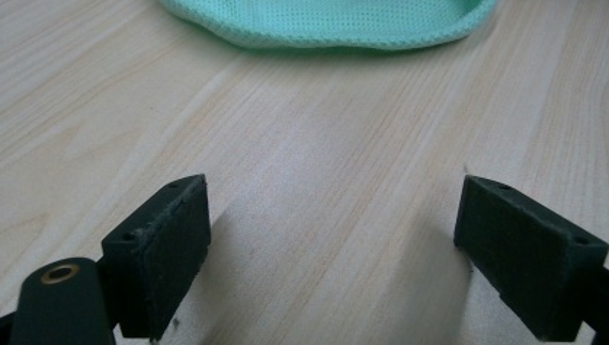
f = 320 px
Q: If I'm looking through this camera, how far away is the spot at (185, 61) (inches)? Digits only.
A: 5.5
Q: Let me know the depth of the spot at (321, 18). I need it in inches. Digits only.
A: 5.8
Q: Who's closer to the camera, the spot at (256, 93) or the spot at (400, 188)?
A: spot at (400, 188)
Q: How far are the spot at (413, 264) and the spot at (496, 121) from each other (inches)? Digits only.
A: 2.8
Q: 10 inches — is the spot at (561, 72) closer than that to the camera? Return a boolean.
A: True
